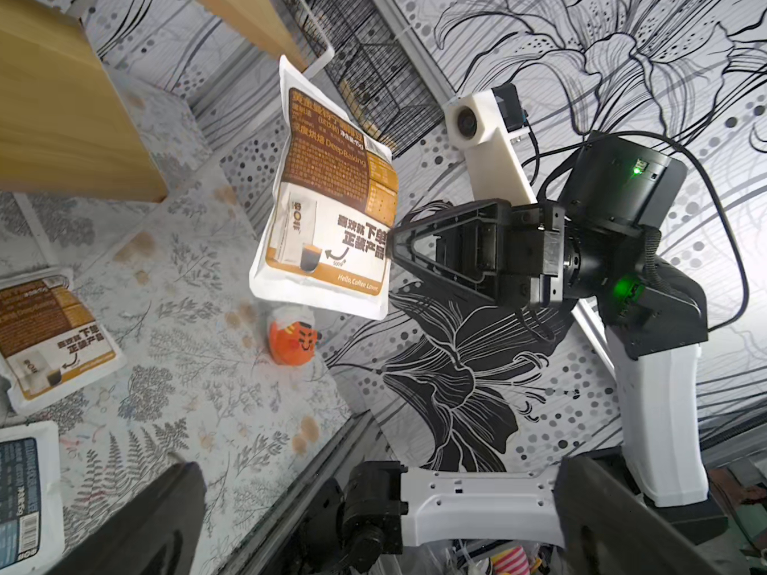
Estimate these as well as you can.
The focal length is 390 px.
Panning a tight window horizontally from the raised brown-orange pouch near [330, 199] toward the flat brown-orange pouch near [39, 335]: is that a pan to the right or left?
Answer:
Left
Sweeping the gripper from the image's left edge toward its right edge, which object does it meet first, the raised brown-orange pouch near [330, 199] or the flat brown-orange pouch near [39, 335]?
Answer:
The flat brown-orange pouch
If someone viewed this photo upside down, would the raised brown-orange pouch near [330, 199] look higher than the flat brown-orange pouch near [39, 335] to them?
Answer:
No
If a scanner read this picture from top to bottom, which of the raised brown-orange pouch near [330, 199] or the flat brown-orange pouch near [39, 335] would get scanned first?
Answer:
The raised brown-orange pouch
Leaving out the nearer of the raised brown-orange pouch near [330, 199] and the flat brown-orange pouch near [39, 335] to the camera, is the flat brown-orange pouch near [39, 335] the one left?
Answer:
Yes
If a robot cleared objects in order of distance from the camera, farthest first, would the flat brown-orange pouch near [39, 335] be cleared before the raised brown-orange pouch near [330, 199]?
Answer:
Yes
